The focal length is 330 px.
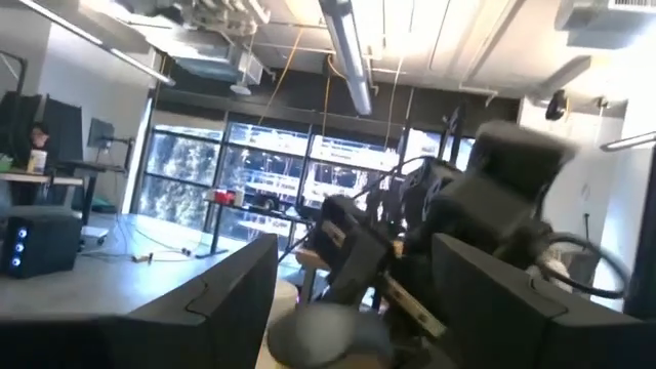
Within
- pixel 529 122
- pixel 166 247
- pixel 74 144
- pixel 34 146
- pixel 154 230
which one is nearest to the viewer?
pixel 34 146

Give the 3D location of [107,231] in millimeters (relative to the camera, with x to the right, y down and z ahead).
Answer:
(-2770, 539, 4086)

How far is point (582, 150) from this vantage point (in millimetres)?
3774

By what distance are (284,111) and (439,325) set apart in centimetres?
487.4

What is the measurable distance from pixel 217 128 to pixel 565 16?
431.9 centimetres

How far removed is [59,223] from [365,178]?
3372 mm

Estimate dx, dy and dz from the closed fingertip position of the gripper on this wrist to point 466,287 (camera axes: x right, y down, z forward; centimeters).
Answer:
(2.5, 0.6, -2.6)

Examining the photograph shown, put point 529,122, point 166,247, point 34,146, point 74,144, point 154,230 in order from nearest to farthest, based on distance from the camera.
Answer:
point 34,146 → point 74,144 → point 529,122 → point 166,247 → point 154,230

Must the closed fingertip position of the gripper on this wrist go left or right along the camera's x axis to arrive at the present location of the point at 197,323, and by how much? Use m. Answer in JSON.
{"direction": "left", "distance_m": 0.032}

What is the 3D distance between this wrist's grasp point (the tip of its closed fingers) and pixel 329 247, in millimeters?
148

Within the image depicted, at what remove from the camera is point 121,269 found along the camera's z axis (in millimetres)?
3390

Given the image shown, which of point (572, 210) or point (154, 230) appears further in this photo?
point (154, 230)

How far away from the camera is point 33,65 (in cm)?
362.3

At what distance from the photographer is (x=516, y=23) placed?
2.990m

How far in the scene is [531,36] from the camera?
3.121 meters

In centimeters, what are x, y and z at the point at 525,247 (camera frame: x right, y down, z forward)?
(10.7, 3.3, 18.1)

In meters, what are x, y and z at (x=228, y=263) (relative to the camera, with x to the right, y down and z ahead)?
(-0.025, 0.018, 0.080)

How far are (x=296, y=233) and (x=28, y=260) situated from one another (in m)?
2.760

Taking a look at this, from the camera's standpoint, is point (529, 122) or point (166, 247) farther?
point (166, 247)

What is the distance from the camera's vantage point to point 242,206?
4409 millimetres

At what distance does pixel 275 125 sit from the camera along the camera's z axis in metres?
4.869

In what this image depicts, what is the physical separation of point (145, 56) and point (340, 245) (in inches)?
221.26

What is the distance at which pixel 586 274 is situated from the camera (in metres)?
2.586

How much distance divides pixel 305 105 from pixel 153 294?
311.2 cm

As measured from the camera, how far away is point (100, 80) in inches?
171.61

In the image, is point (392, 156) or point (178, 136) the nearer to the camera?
point (392, 156)

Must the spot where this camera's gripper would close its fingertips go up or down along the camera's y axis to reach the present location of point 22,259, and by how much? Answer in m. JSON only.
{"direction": "down", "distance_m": 0.578}
